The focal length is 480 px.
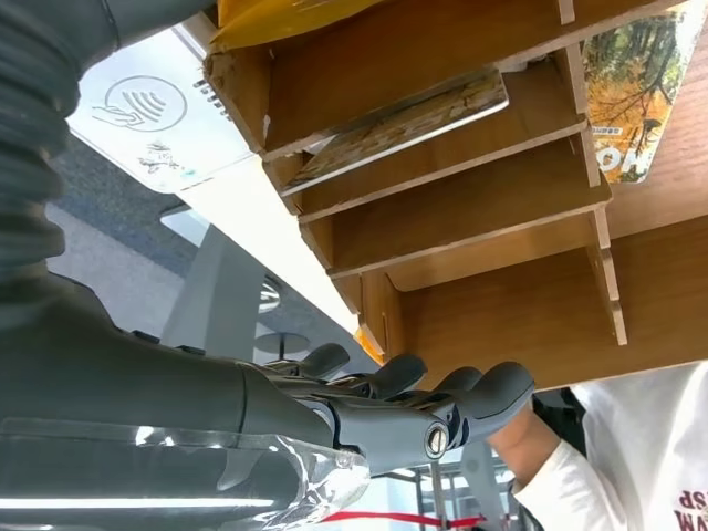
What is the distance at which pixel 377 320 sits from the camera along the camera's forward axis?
0.190 m

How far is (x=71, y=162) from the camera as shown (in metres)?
1.340

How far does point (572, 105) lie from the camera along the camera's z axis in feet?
0.384

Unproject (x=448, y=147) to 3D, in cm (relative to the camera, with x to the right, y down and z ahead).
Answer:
(2.6, -3.3, 13.1)

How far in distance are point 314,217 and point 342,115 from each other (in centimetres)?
3.3

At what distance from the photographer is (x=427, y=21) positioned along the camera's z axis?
0.423 feet

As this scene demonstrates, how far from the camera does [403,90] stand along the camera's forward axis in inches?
4.79

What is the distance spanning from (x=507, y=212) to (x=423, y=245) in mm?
27

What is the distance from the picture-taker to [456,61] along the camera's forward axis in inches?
4.59

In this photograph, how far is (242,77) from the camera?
0.453 ft

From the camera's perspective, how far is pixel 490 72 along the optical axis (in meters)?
0.112

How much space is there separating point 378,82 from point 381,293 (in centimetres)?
9.5

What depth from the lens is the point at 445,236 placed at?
0.146 m

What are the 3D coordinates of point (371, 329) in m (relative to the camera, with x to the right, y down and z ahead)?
(0.007, 0.024, 0.182)

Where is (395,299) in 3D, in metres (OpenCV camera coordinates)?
(0.019, 0.015, 0.216)

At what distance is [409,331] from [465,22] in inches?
5.10
